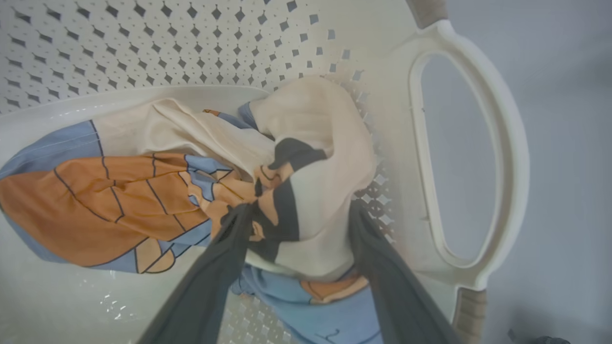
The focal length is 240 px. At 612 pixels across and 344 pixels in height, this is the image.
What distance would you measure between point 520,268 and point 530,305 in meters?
0.06

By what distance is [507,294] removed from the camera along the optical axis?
31.3 cm

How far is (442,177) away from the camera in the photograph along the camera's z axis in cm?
29.5

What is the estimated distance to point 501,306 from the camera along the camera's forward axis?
0.31m

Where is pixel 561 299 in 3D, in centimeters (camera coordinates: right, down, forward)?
(37.4, 19.6, 32.0)

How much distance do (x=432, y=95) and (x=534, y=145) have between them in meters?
0.21

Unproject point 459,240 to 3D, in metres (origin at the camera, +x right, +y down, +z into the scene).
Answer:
(0.196, 0.096, 0.297)

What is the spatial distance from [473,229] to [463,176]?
0.07m

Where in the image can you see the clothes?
[119, 200]

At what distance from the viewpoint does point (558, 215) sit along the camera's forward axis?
330 millimetres

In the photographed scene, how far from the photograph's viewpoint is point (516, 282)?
0.32 meters

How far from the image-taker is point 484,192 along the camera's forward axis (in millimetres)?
317

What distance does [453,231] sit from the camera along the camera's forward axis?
0.30m

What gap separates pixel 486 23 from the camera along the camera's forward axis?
13.45 inches

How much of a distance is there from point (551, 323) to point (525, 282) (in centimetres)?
8.0
